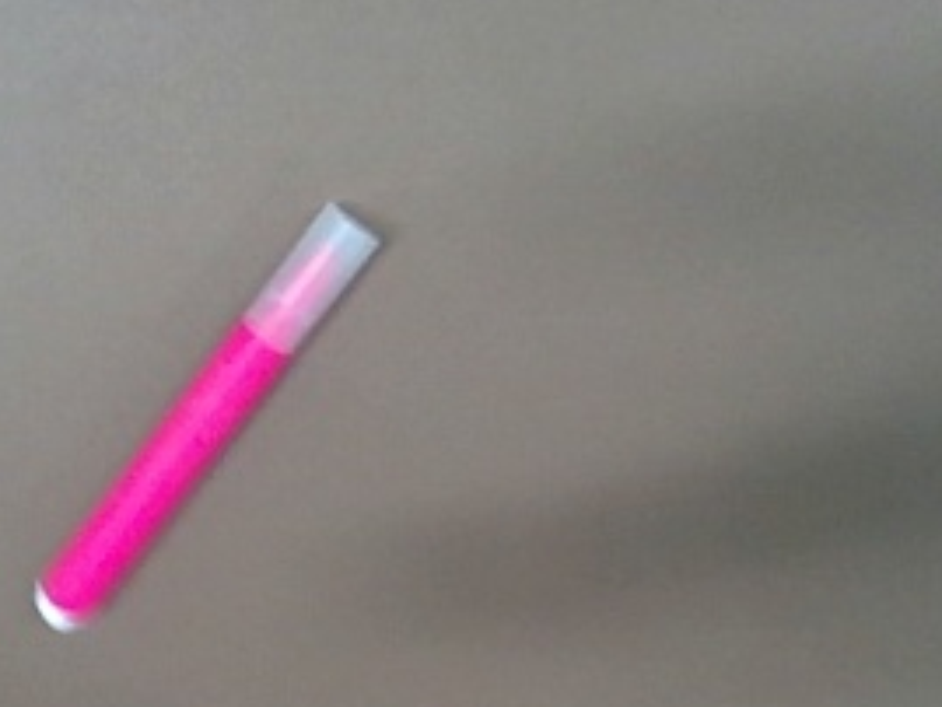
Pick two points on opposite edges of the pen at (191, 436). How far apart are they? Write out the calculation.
Real span ≈ 13.6 cm
Endpoints: (49, 624), (359, 218)
Span in pixels = √((359 − 49)² + (624 − 218)²) = 511 px
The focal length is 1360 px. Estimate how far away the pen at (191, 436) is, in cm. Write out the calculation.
Depth = focal length × real span / span in pixels = 1360 × 13.6 / 511 = 36.2 cm
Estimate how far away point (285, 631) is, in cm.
37.4
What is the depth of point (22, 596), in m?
0.379
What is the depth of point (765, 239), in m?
0.327
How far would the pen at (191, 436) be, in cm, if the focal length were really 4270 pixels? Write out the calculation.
Depth = focal length × real span / span in pixels = 4270 × 13.6 / 511 = 113.6 cm
